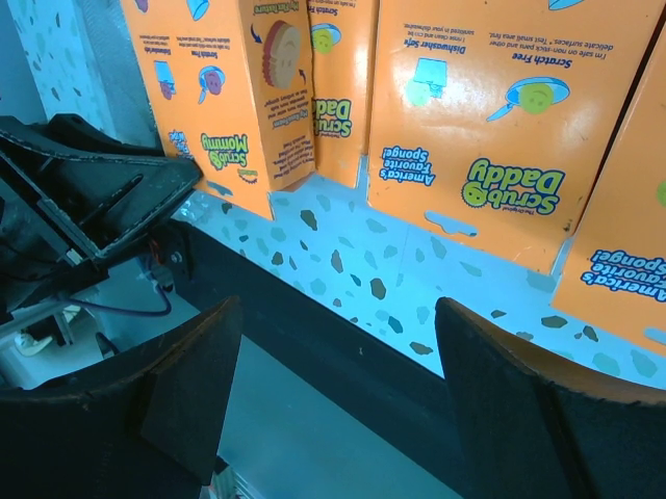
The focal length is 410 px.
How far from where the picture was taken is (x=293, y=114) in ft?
0.677

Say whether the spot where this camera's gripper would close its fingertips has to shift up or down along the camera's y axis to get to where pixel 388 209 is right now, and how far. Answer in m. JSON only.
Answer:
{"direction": "up", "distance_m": 0.043}

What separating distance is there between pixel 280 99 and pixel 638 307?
0.594 feet

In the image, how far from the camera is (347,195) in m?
0.293

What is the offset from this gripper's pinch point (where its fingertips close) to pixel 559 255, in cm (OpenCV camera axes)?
(9.7, -1.8, 2.9)

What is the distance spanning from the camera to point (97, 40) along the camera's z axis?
1.009 feet

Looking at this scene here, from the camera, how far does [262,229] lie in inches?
14.74

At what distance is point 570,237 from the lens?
17.1 centimetres

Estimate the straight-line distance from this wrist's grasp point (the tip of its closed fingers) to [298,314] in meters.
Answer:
0.251

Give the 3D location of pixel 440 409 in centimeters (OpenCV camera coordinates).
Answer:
(7.9, 12.2, 32.4)

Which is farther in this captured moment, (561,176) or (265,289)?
(265,289)

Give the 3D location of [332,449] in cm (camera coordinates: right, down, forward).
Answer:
(-1.0, 22.0, 46.3)

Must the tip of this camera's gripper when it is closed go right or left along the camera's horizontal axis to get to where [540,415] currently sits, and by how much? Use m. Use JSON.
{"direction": "right", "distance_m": 0.036}

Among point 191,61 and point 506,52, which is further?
point 191,61

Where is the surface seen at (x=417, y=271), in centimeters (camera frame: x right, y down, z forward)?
(5.2, 1.1, 28.2)

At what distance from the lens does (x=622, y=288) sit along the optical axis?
164mm

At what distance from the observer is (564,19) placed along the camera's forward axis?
13.9 cm

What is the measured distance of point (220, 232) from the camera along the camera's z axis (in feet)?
1.392

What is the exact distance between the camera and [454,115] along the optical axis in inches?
6.98

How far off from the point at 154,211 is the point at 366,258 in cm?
14.9

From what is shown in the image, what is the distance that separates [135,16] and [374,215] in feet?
0.590

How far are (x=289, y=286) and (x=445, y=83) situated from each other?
0.254 meters

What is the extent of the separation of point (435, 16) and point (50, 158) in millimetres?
229

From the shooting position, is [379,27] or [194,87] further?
[194,87]

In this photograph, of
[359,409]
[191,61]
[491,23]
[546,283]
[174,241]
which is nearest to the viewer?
[491,23]

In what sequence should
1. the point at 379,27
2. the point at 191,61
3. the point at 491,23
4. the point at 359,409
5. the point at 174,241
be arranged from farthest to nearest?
the point at 174,241 > the point at 359,409 > the point at 191,61 > the point at 379,27 > the point at 491,23

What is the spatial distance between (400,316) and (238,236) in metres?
0.186
